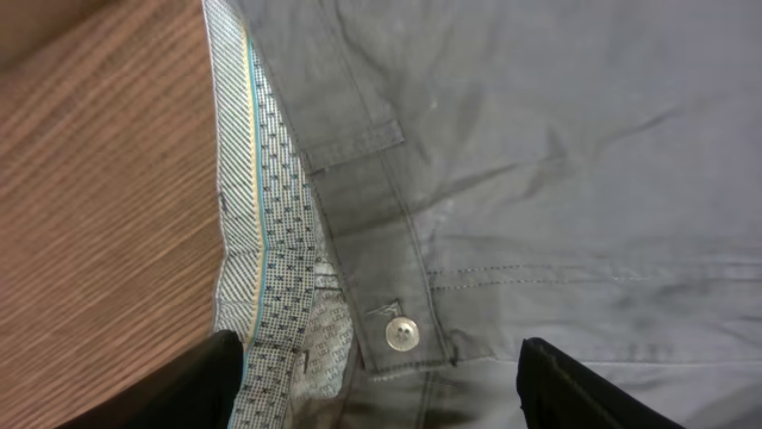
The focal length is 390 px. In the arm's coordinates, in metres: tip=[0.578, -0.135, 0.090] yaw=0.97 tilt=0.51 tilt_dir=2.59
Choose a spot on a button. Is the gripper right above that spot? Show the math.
Button: at (403, 334)
Where the gripper would land: (385, 296)
Gap right in the picture ~ 0.008 m
Gap up in the picture ~ -0.017 m
Picture right, in the arm's axes = (cos(yaw), sin(yaw)) = (cos(0.97), sin(0.97)) = (0.565, 0.825)
Picture up, in the arm's axes = (-sin(yaw), cos(yaw)) = (-0.825, 0.565)
Move = gap right * picture right + gap up * picture up = 0.008 * (0.565, 0.825) + (-0.017) * (-0.825, 0.565) = (0.019, -0.003) m
Target = tip + move = (0.578, -0.135) + (0.019, -0.003) = (0.597, -0.138) m
Length of the move = sqrt(0.019**2 + (-0.003)**2) = 0.019 m
Lined up (within 0.02 m)? 0.019 < 0.02, so yes
